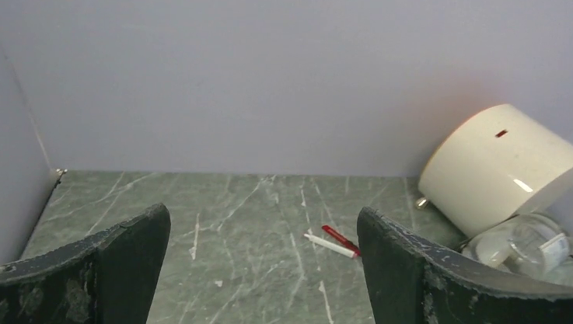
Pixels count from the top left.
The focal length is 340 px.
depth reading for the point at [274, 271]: 59.0 centimetres
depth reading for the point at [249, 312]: 52.9 centimetres
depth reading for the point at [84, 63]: 57.2 centimetres
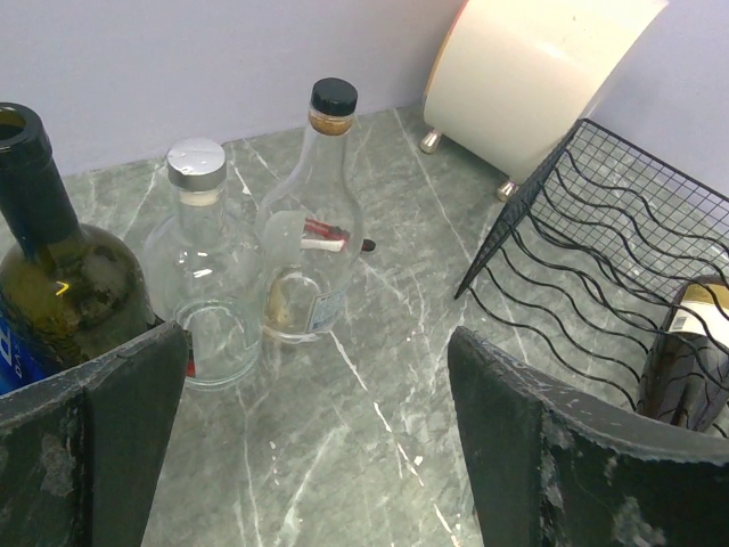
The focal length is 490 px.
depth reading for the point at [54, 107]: 48.6 centimetres
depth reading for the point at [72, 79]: 47.5 centimetres
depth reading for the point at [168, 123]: 56.8 centimetres
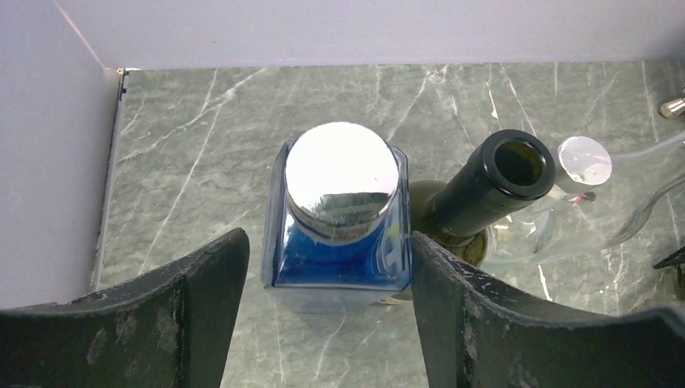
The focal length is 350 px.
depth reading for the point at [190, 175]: 42.3 centimetres
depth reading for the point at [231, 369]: 35.3 centimetres
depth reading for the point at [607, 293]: 41.4 centimetres
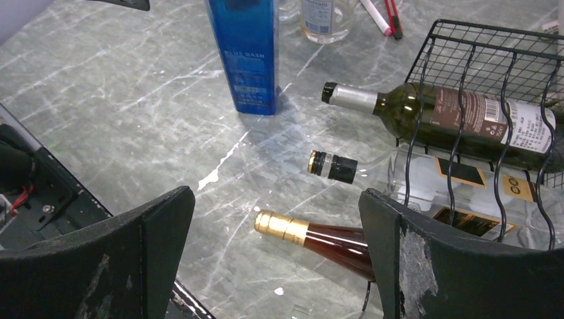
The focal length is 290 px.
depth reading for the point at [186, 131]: 44.0 centimetres
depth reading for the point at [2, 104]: 49.1 centimetres
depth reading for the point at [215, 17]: 26.6 centimetres
